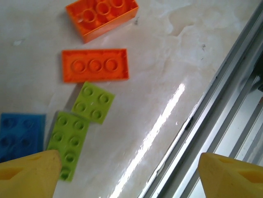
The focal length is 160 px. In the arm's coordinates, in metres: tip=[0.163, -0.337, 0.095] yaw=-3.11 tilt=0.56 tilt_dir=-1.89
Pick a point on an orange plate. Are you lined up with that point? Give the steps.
Orange plate: at (95, 66)
Spot straight below the gripper: (114, 137)
Gap right in the image ≈ -0.021 m
Gap up in the image ≈ 0.074 m
Image right, in the arm's axes = (cos(yaw), sin(yaw)) = (cos(-3.11), sin(-3.11)) = (-1.000, -0.032)
Image up, in the arm's axes = (-sin(yaw), cos(yaw)) = (0.032, -1.000)
Move = gap right · image right + gap up · image up = -0.021 · (-1.000, -0.032) + 0.074 · (0.032, -1.000) = (0.023, -0.073) m
New position = tip + move = (0.163, -0.337) + (0.023, -0.073) = (0.186, -0.410) m
Distance to move = √(0.023² + (-0.073)²) = 0.077 m
Lined up (within 0.02 m)? 0.077 ≥ 0.02, so no
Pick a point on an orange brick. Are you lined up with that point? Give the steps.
Orange brick: at (102, 17)
Spot straight below the gripper: (114, 137)
Gap right in the image ≈ -0.015 m
Gap up in the image ≈ 0.119 m
Image right, in the arm's axes = (cos(yaw), sin(yaw)) = (cos(-3.11), sin(-3.11)) = (-1.000, -0.032)
Image up, in the arm's axes = (-sin(yaw), cos(yaw)) = (0.032, -1.000)
Move = gap right · image right + gap up · image up = -0.015 · (-1.000, -0.032) + 0.119 · (0.032, -1.000) = (0.019, -0.119) m
New position = tip + move = (0.163, -0.337) + (0.019, -0.119) = (0.182, -0.456) m
Distance to move = √(0.019² + (-0.119)²) = 0.121 m
Lined up (within 0.02 m)? 0.121 ≥ 0.02, so no
